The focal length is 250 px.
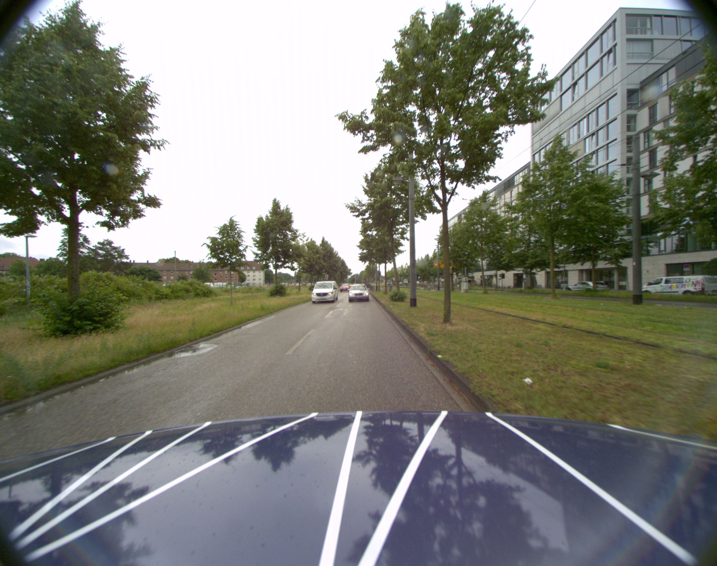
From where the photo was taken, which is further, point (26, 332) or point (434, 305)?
point (434, 305)

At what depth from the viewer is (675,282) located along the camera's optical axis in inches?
872

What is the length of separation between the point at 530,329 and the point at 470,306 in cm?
685

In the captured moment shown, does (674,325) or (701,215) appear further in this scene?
(701,215)

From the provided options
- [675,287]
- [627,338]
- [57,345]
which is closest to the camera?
[627,338]

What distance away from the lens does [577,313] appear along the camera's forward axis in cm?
1116

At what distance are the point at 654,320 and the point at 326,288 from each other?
18455 mm

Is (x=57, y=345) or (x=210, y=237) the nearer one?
(x=57, y=345)

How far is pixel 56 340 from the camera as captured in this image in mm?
7589

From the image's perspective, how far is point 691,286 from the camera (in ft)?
69.3

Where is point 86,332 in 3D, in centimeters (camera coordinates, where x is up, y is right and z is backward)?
(-143, -835, -771)

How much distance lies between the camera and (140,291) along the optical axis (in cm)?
2116

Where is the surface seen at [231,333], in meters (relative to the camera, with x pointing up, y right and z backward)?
(-1.74, -4.69, -9.17)

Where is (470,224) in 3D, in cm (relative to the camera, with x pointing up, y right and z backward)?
(641, 1153, -2631)

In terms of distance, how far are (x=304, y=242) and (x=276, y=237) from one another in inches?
501

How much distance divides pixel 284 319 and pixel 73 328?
23.1 ft

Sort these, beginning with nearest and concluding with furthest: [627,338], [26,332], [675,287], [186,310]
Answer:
[627,338], [26,332], [186,310], [675,287]

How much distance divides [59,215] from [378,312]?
41.8 feet

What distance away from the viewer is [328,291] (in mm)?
20976

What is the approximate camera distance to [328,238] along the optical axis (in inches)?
2296

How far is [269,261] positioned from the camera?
28.9 m

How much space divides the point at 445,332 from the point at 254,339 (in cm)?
599

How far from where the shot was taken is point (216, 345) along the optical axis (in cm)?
746
